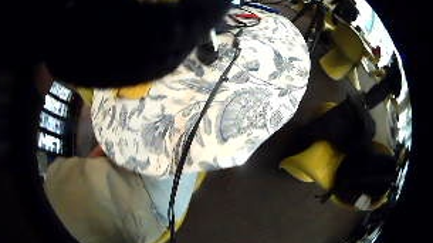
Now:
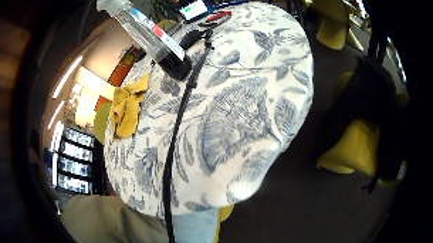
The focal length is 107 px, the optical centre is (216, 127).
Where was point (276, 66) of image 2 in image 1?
[280, 86]
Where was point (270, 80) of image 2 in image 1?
[274, 94]
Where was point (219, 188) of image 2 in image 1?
[227, 154]
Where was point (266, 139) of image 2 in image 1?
[262, 130]
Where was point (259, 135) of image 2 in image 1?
[259, 126]
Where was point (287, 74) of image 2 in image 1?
[285, 95]
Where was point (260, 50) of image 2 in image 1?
[274, 69]
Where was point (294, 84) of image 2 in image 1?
[287, 103]
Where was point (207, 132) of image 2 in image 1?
[226, 115]
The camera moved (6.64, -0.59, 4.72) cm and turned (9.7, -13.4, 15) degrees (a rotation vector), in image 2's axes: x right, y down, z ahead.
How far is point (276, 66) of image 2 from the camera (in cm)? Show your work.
Match in image 1: (280, 86)
Lens distortion: too large to triangulate
Estimated depth ≈ 11.5 cm
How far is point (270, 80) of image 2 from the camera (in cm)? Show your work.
Match in image 1: (274, 94)
Lens distortion: too large to triangulate
Estimated depth ≈ 11.3 cm
